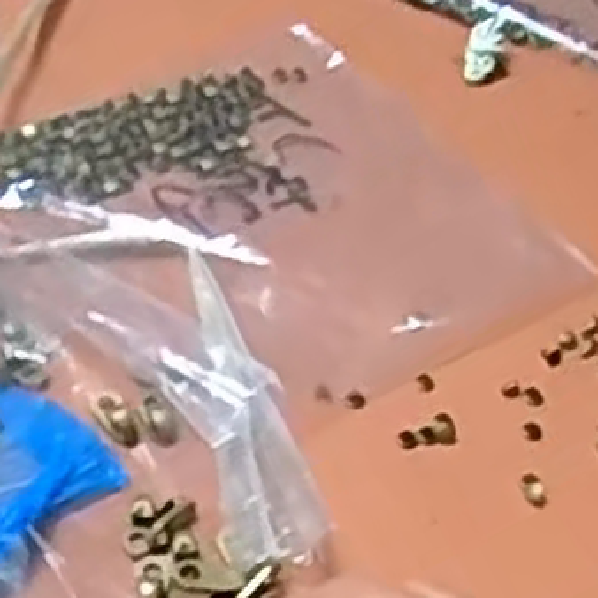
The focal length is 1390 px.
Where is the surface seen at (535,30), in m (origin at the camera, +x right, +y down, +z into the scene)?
(0.085, -0.096, 0.523)

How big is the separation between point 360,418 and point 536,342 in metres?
0.063

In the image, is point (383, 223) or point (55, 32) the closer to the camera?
point (383, 223)

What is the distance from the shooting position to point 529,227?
44.6cm

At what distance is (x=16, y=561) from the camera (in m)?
0.326

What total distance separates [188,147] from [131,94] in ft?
0.110

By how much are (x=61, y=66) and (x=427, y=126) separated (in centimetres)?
12.9

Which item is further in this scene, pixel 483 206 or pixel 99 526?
pixel 483 206

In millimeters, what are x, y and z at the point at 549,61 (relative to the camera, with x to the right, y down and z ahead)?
(89, -84, 515)

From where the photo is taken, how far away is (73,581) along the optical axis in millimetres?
334

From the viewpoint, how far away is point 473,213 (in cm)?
45.0

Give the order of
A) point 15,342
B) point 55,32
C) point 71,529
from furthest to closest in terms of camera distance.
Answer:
point 55,32 → point 15,342 → point 71,529

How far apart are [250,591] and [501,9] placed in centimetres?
26.8

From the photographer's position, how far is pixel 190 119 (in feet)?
1.556

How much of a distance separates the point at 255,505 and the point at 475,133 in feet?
0.596

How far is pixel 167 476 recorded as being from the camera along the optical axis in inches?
14.27

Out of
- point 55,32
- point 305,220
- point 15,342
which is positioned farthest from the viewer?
point 55,32

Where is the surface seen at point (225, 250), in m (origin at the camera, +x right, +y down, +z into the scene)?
(-0.022, -0.014, 0.418)

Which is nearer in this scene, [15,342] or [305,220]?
[15,342]

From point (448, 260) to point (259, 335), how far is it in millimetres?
70

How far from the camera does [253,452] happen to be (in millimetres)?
366

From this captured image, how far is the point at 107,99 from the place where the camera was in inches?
18.89

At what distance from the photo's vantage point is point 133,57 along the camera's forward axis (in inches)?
19.64
